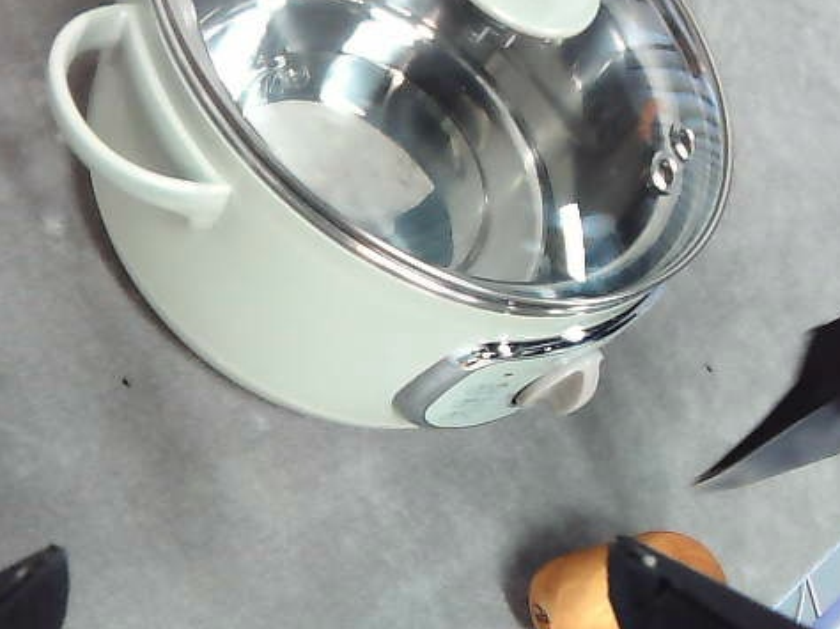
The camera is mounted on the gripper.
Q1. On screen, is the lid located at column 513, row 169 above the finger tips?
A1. yes

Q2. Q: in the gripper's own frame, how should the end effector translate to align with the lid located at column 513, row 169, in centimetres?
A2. right 8.8 cm, up 4.1 cm

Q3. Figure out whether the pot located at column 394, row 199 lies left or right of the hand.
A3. right

